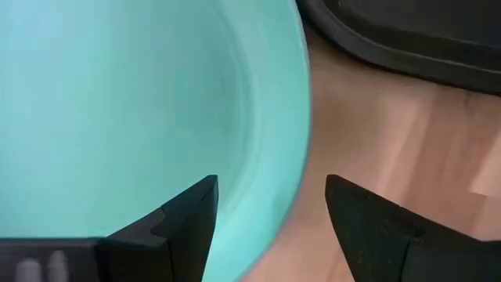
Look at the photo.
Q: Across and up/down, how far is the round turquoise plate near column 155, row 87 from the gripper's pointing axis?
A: 6.7 cm to the left, then 3.5 cm up
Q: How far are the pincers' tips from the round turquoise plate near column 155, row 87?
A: 9.4 cm
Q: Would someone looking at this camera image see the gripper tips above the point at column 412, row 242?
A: yes
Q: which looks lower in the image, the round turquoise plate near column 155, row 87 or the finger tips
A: the finger tips
